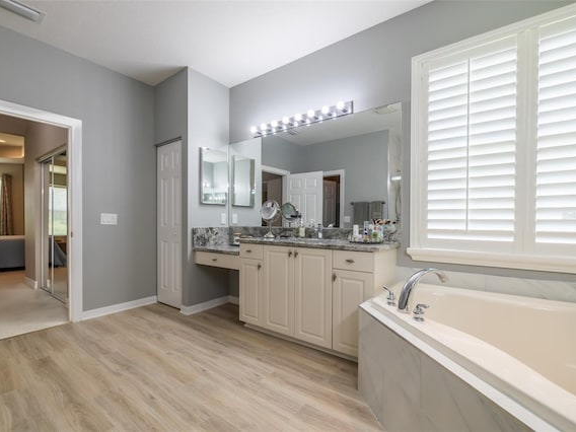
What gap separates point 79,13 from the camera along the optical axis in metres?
2.17

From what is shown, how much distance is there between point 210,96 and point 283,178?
141 cm

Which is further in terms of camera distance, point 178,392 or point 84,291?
point 84,291

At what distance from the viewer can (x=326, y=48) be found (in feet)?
8.99

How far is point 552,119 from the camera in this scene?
1757 mm

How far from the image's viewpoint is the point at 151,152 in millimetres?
3445

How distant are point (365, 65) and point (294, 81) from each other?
791 millimetres

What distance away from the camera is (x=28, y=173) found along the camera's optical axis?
4149 mm

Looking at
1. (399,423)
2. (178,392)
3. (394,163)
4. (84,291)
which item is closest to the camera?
(399,423)

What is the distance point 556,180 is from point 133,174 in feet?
12.6

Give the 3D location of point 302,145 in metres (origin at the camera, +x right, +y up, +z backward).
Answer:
(0.14, 0.75, -2.92)

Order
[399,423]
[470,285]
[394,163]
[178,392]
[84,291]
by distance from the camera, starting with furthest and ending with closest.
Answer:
[84,291], [394,163], [470,285], [178,392], [399,423]

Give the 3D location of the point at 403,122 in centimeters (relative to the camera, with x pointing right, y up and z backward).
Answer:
(94, 77, -231)

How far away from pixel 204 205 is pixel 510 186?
2.83 meters

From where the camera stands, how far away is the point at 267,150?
10.5 ft

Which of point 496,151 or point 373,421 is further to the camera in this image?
point 496,151

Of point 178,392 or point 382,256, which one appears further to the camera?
point 382,256

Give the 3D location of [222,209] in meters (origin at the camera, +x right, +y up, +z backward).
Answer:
(-0.85, 0.09, -3.47)

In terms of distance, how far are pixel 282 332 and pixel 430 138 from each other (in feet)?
6.52

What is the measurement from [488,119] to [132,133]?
3.55 meters

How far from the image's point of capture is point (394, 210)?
7.73ft

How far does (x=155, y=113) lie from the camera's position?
3444 millimetres

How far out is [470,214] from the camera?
2002 mm
